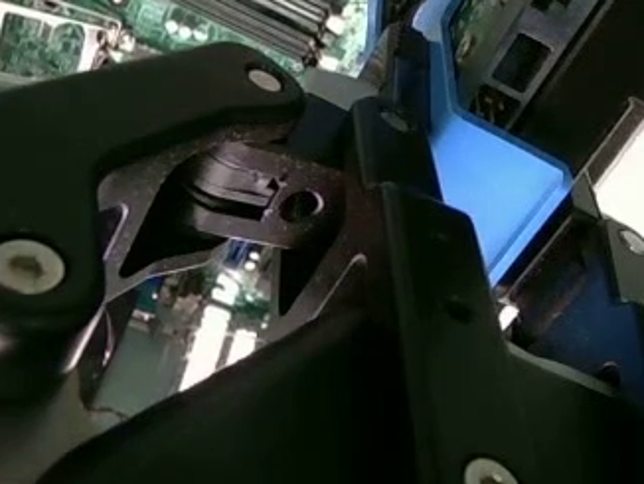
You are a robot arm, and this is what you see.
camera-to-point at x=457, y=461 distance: 0.07 m
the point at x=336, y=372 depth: 0.08 m
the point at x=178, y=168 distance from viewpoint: 0.10 m
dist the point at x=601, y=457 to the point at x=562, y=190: 0.06 m
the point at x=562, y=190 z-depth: 0.13 m
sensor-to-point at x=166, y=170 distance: 0.10 m
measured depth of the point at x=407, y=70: 0.14 m
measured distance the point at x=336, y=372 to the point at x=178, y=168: 0.04 m
